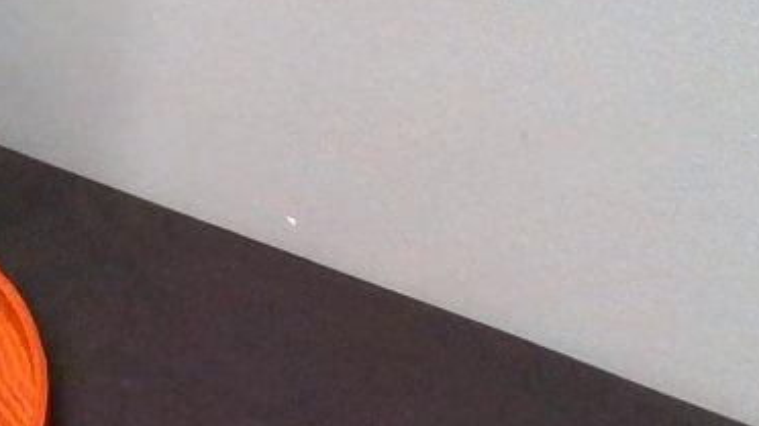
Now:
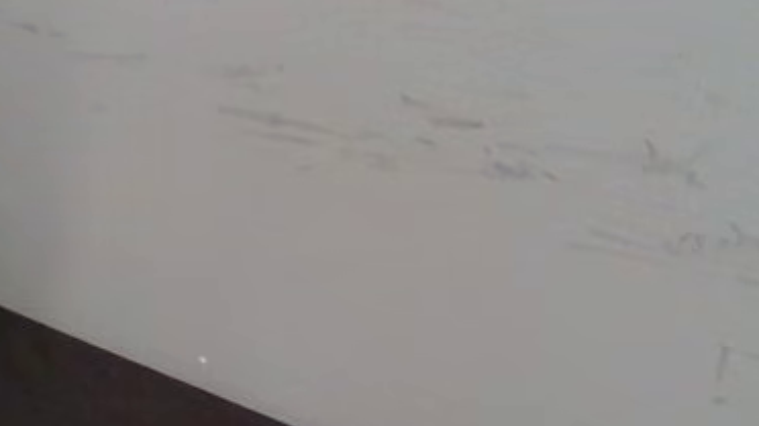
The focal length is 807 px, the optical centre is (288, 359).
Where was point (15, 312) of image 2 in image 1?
[77, 174]
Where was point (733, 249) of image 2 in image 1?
out of view
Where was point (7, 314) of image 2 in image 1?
[68, 176]
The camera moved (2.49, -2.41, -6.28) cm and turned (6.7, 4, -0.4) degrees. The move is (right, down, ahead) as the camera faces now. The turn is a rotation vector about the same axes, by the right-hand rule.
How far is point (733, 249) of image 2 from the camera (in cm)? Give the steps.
In image 1: out of view, so can't triangulate
Estimated depth ≈ 34.4 cm
